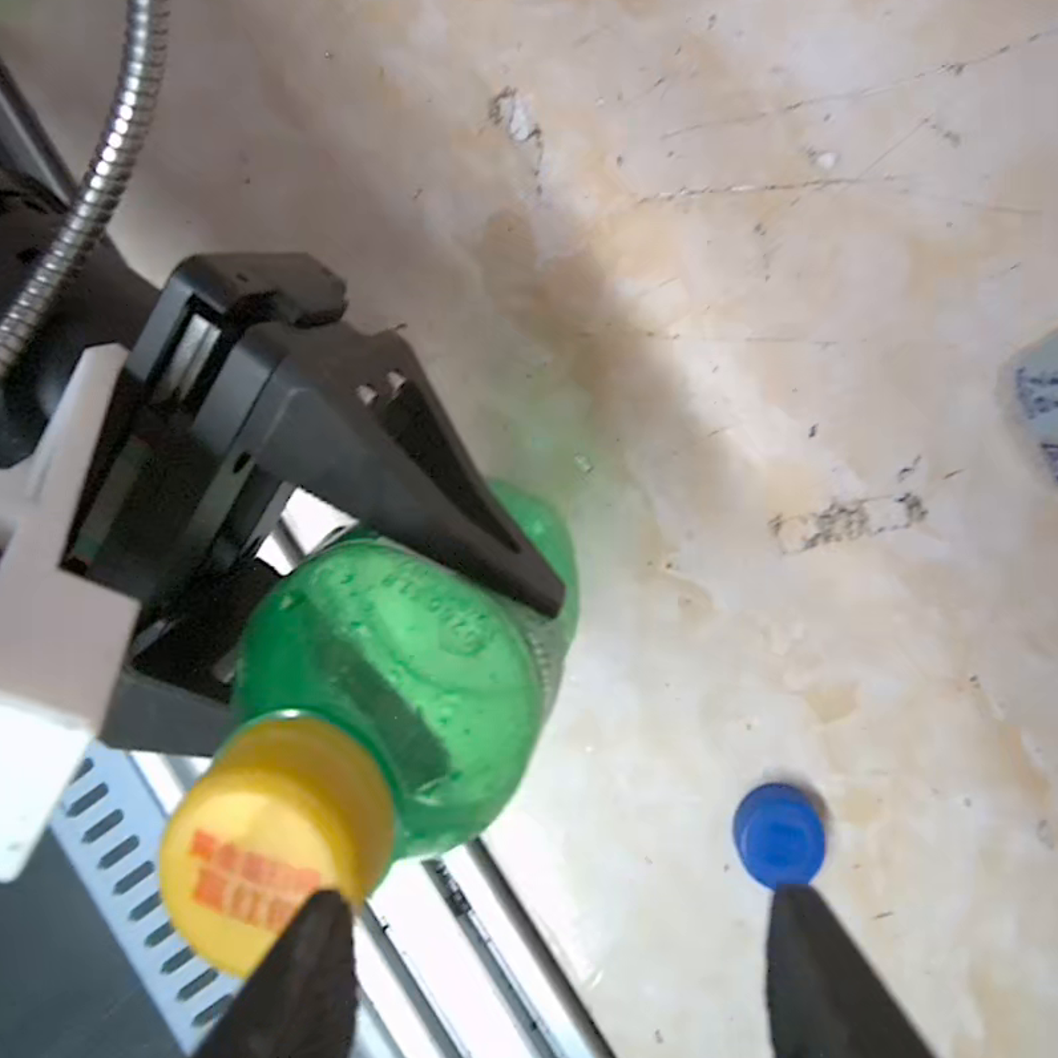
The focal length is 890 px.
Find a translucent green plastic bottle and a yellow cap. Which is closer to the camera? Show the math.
Translucent green plastic bottle: pixel (380, 643), depth ≈ 17.1 cm
Yellow cap: pixel (282, 827), depth ≈ 12.6 cm
Compare the depths: 12.6 < 17.1
Closer: yellow cap
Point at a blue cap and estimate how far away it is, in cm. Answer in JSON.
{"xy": [779, 832], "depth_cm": 32.3}
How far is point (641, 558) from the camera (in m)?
0.339
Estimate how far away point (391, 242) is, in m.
0.347
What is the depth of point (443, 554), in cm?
19.1
